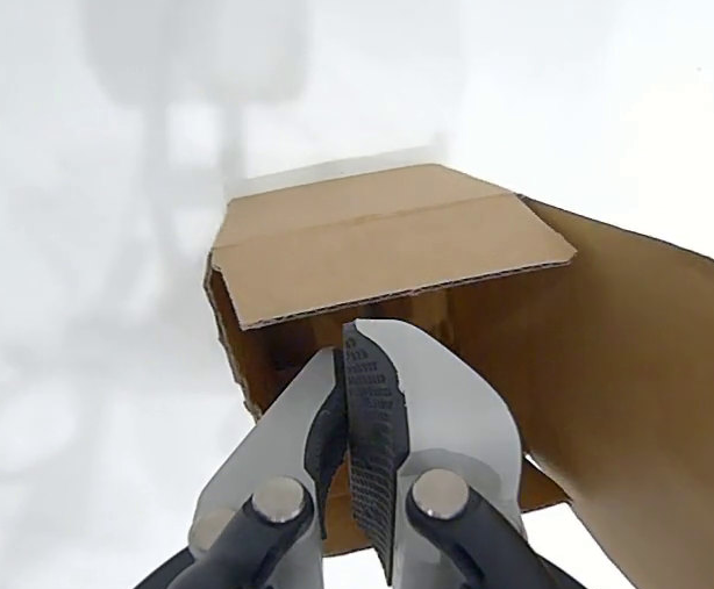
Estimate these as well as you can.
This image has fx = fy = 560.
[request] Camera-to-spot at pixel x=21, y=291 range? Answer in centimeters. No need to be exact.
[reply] 22
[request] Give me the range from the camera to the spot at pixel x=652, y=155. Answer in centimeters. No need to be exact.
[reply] 23
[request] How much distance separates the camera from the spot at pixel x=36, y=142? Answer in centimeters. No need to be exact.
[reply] 20
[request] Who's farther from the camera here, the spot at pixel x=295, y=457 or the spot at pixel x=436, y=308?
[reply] spot at pixel x=436, y=308
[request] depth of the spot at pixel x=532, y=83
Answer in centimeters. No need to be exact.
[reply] 21
